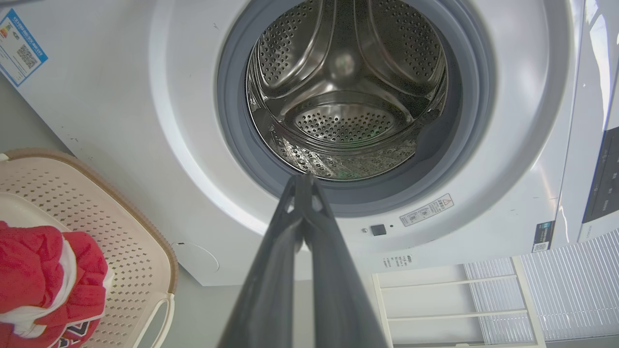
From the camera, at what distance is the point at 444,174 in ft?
1.101

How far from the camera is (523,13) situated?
0.737ft

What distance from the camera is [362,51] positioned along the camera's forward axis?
1.992 ft

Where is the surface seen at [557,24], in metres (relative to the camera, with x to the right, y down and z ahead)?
(0.241, -0.137, 0.215)

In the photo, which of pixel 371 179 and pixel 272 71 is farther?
pixel 272 71

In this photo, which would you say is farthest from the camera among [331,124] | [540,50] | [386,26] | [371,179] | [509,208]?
[331,124]

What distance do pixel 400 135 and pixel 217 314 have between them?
73.1 centimetres

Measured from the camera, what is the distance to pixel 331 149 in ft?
2.538

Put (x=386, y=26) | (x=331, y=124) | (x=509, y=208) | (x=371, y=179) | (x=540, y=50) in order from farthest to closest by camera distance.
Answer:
(x=331, y=124), (x=386, y=26), (x=371, y=179), (x=509, y=208), (x=540, y=50)

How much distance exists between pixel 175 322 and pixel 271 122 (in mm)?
556

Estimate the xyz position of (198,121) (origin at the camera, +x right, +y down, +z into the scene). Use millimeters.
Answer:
(-163, -68, 351)

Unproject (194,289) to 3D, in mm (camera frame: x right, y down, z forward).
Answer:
(-286, 309, 594)

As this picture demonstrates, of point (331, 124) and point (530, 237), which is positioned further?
point (331, 124)

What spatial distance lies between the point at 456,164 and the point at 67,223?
611mm

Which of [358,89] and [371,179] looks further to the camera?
[358,89]

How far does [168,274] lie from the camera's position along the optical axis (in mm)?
404

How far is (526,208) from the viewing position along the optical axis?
0.325 m

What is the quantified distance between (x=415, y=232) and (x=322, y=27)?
1.691ft

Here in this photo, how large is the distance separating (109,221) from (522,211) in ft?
2.061

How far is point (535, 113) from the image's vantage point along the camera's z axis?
268 mm

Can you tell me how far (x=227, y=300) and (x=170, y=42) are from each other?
66.7cm

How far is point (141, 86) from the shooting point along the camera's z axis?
0.311 meters

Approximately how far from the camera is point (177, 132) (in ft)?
1.181
